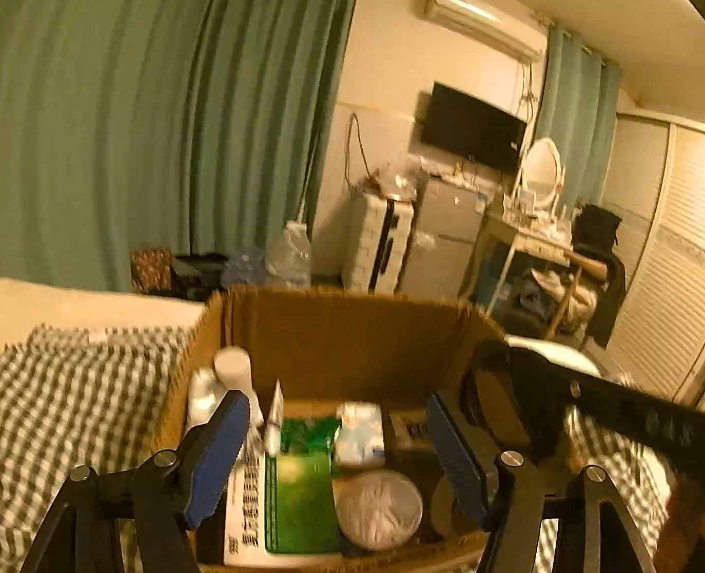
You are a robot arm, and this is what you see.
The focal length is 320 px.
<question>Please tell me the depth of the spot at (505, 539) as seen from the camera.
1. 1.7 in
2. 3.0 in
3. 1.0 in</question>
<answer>1</answer>
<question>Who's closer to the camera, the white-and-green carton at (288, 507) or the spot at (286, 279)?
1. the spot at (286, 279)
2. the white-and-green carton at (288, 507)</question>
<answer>2</answer>
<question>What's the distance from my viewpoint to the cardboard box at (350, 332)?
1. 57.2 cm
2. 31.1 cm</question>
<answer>2</answer>
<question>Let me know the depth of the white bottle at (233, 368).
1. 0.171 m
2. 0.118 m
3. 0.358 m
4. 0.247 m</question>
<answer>4</answer>
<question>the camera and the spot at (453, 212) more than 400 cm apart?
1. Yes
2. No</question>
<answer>2</answer>
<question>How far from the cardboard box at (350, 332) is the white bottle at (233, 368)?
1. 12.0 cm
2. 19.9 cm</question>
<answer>1</answer>
